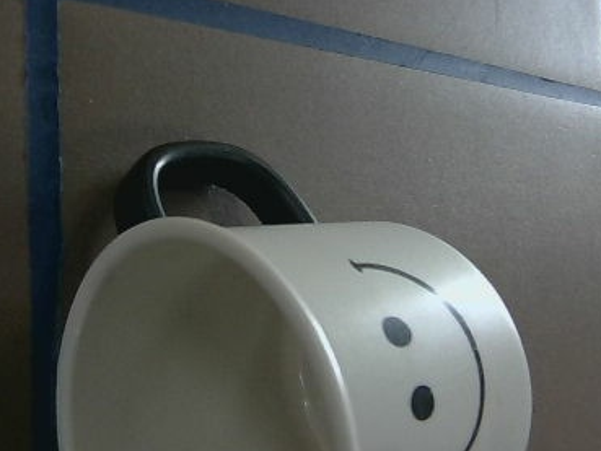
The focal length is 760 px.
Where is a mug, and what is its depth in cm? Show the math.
Position in the image: (295, 373)
Opposite edges: (64, 337), (518, 337)
Span in pixels = 518 − 64 = 454 px
Real span ≈ 11.6 cm
Depth = focal length × real span ÷ span in pixels = 760 × 11.6 ÷ 454 = 19.4 cm
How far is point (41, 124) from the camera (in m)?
0.202
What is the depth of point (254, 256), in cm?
16.2
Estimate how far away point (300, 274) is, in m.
0.160
